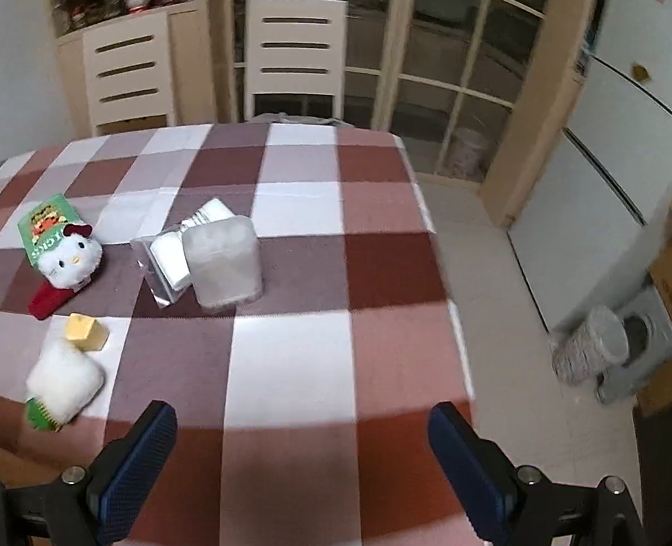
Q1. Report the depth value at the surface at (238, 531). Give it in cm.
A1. 16.9 cm

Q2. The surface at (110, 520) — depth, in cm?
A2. 5.1 cm

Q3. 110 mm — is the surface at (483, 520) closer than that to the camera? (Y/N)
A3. Y

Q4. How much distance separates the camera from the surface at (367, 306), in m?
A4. 0.298 m

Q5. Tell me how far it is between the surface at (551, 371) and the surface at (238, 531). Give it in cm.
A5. 128.6 cm

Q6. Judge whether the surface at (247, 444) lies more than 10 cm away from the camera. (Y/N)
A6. Y

